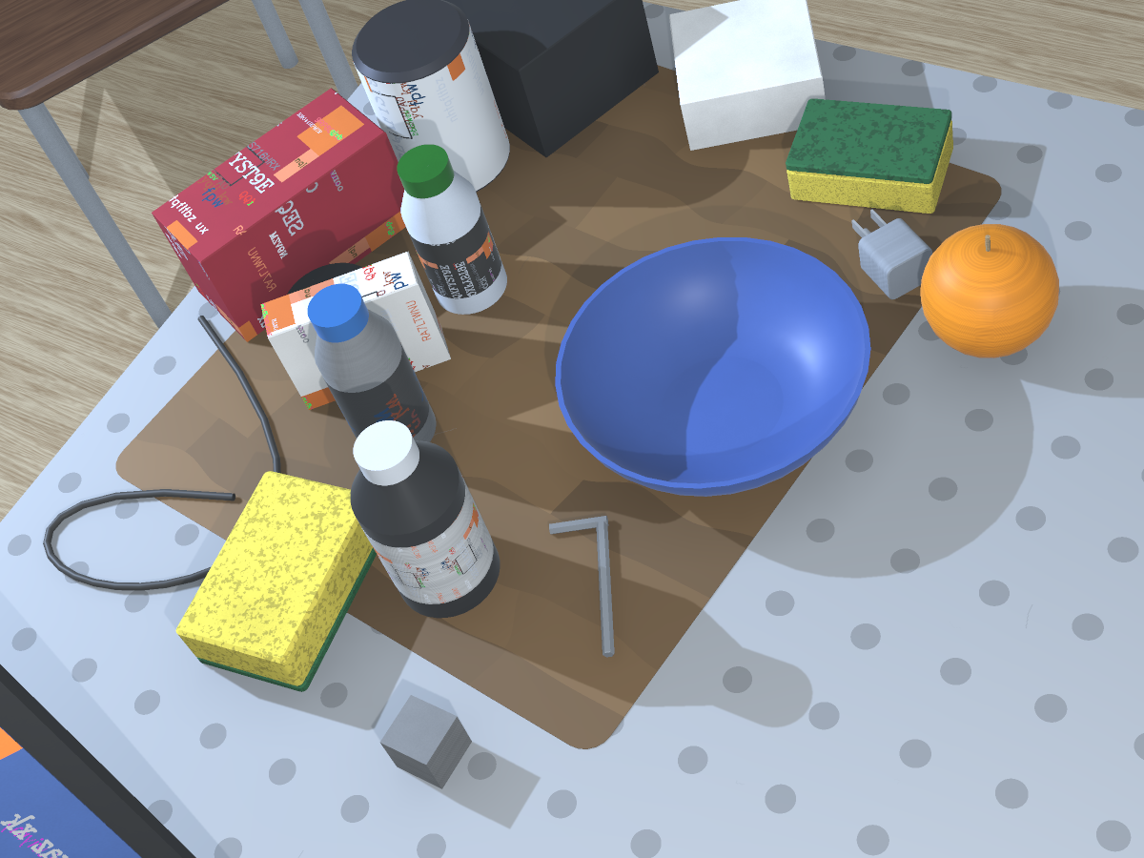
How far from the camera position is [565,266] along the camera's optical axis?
103.5 cm

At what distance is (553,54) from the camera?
1.045 m

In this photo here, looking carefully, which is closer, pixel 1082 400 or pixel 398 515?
pixel 398 515

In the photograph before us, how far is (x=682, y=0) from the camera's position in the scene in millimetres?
2609

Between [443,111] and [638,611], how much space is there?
1.122 ft

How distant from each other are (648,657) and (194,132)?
6.579ft

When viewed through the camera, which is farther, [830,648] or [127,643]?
[127,643]

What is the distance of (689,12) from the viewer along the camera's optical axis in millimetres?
1084

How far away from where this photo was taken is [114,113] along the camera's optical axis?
274.6cm

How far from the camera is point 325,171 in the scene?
1.018m

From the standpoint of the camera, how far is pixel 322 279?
3.431 ft

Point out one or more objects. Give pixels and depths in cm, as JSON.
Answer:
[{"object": "hex key", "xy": [602, 572], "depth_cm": 89.3}]

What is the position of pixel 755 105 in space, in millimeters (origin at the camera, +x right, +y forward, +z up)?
(113, 1041, 199)

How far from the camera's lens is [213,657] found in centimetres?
90.3

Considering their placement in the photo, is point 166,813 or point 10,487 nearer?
point 166,813

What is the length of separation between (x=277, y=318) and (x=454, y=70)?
18.7 centimetres

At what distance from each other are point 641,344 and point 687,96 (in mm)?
175

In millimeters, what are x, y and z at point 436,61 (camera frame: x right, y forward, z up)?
(-81, 1004, 218)
